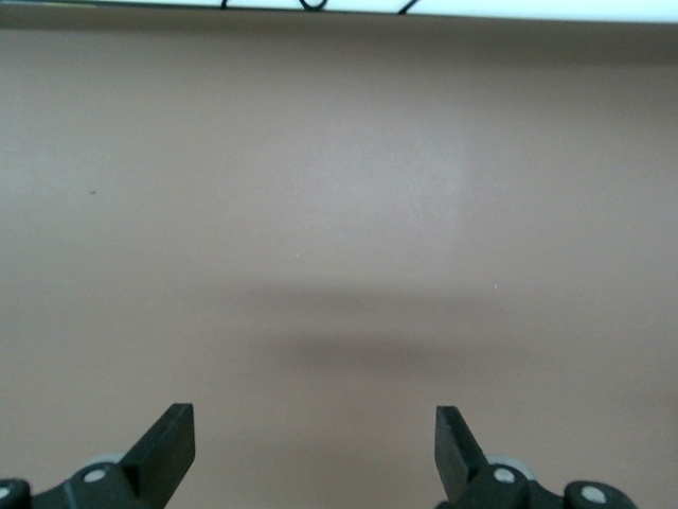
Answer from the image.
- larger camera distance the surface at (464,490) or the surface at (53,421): the surface at (53,421)
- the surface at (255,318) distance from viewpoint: 58.6 cm
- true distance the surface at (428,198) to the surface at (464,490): 48.0 cm
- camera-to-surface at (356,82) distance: 55.0 cm
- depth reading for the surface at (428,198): 55.5 cm
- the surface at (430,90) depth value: 54.3 cm
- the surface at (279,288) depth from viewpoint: 58.0 cm
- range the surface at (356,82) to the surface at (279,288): 30.1 cm
